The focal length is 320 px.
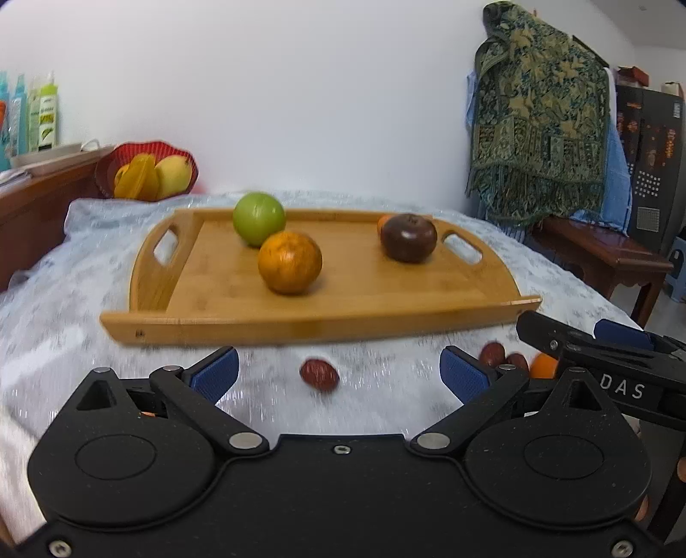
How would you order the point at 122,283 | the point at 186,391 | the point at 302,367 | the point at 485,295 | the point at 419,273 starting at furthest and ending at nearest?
the point at 419,273
the point at 485,295
the point at 122,283
the point at 302,367
the point at 186,391

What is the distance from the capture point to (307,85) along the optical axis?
0.66m

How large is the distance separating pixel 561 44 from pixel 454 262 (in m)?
0.95

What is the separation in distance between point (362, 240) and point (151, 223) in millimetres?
312

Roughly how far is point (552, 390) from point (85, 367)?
0.27 meters

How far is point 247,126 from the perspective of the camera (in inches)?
26.61

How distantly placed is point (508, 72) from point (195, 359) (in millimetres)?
953

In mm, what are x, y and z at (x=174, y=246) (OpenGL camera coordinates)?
(-190, 28, -330)

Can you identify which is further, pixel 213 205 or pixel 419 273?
pixel 213 205

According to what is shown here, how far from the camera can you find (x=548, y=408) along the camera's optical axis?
64 mm

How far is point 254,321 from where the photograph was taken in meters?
0.21

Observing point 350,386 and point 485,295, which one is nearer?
point 350,386

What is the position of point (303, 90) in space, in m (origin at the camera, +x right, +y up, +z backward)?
(-0.089, 0.424, -0.668)

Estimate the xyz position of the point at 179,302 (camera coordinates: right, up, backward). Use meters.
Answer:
(-0.135, -0.027, -0.244)

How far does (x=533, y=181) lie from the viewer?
29.78 inches

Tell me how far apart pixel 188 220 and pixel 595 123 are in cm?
121.1

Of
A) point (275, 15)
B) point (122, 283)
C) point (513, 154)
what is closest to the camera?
point (122, 283)

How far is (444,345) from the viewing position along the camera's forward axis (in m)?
0.25

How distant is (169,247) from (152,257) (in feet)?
0.26

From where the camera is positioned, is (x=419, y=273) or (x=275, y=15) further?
(x=275, y=15)

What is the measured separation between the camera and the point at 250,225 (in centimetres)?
32.8

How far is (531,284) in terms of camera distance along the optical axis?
0.37m

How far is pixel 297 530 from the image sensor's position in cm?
3.8
